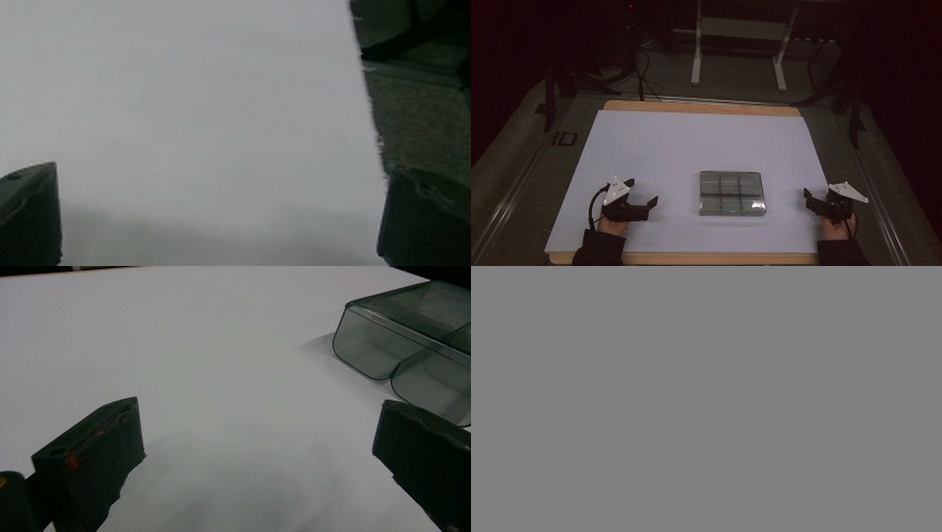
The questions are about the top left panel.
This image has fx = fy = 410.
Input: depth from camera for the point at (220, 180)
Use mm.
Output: 149 mm.
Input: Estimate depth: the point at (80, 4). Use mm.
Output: 212 mm.
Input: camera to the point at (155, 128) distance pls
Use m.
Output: 0.160 m.
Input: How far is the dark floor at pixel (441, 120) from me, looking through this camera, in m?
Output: 1.153 m.
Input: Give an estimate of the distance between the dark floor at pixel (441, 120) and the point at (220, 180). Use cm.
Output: 113.8 cm.
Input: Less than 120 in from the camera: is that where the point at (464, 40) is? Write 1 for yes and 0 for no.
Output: 1
